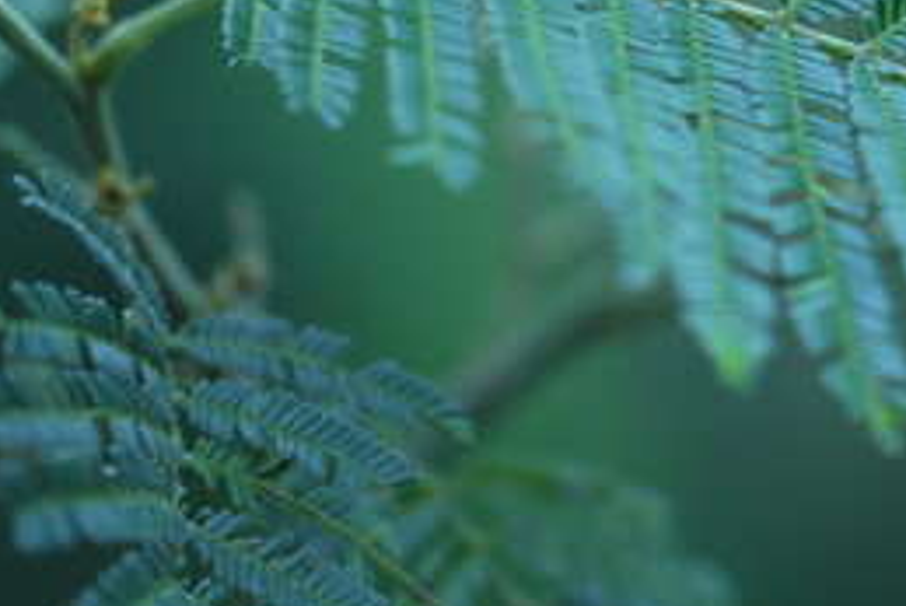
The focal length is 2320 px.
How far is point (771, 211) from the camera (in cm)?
13.5
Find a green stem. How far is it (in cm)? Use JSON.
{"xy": [134, 208], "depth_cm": 17.0}
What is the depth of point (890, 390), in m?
0.131
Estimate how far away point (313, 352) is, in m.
0.152
